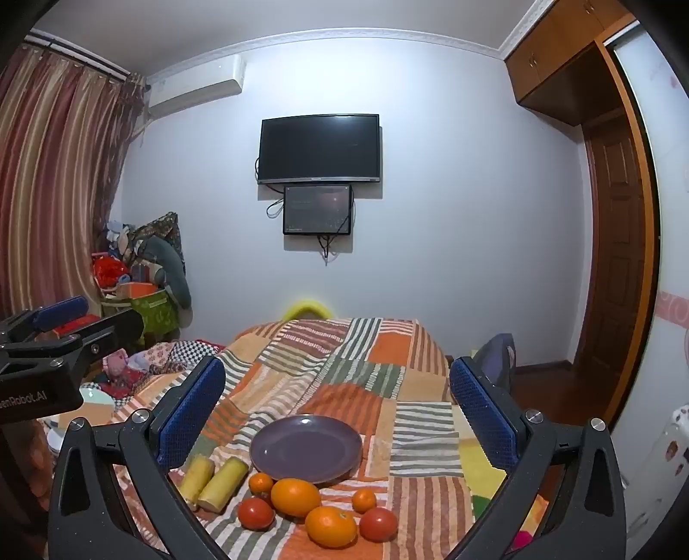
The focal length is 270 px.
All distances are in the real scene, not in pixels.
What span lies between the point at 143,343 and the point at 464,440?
4.728 feet

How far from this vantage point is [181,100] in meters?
1.399

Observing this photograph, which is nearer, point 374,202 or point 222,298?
point 374,202

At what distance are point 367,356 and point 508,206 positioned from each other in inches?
55.82

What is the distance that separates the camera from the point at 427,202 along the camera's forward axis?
1.470 metres

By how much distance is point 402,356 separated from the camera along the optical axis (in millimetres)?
753

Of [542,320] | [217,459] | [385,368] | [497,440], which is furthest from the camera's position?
[542,320]

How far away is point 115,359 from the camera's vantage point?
79.1 centimetres

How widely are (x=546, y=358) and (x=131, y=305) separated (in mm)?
2935

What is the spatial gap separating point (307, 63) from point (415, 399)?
79.12 inches

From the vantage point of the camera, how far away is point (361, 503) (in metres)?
0.271

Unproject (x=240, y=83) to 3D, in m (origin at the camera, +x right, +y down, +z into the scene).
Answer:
(-0.672, -1.419, 1.378)

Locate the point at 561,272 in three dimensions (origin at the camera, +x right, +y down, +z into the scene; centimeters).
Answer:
(166.1, -9.5, 144.2)

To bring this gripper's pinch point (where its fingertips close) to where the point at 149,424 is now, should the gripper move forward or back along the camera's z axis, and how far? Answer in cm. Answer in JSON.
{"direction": "back", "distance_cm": 6.9}

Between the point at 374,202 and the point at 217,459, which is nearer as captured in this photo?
the point at 217,459

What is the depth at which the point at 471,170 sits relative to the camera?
1405mm

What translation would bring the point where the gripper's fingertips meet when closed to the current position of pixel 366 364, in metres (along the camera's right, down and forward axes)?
(0.081, 0.182, 0.586)

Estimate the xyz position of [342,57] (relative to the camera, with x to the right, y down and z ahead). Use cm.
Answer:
(4.0, -157.6, 133.1)

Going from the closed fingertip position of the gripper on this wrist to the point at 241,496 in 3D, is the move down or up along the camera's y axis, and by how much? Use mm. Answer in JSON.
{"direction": "down", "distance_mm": 272}

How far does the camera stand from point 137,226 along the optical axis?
1644 millimetres

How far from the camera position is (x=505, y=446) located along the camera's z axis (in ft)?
0.203

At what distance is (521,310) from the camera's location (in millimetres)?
1521

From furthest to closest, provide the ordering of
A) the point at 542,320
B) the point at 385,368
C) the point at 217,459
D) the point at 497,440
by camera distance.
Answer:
the point at 542,320 → the point at 385,368 → the point at 217,459 → the point at 497,440

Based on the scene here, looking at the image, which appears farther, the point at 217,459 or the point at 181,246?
the point at 181,246

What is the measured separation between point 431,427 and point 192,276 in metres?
1.745

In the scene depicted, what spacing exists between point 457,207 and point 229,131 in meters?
1.570

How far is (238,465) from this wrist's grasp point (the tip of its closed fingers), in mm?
340
